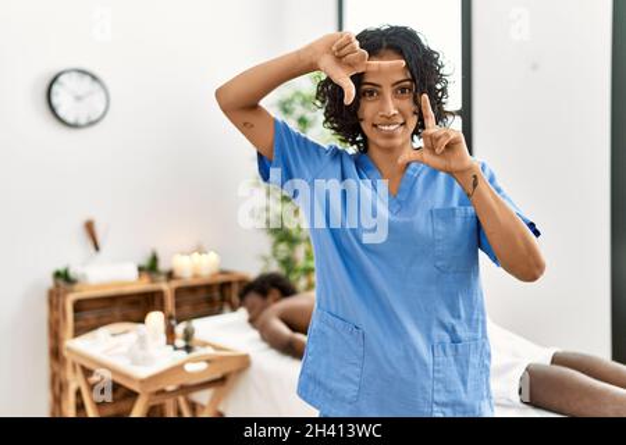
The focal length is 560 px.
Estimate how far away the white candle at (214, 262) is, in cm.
250.4
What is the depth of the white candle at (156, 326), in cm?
169.5
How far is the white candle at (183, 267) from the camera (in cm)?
238.3
